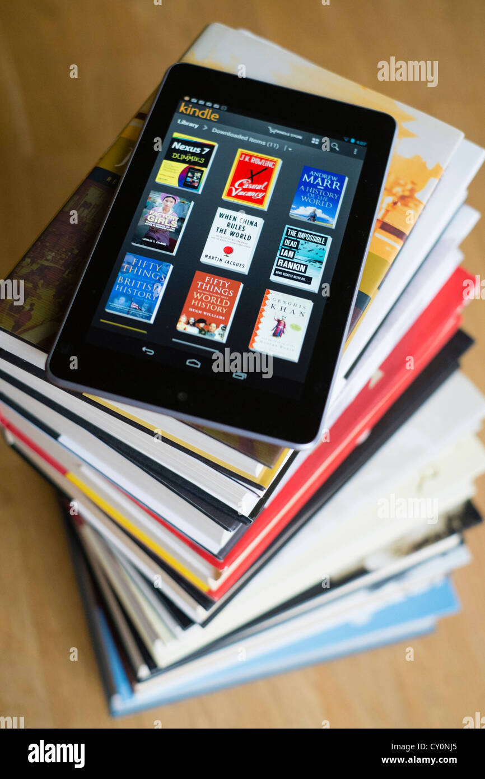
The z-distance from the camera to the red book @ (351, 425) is 44.0 cm.
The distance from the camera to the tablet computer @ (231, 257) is 36.2 cm.
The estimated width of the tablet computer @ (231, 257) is 11.7 cm.
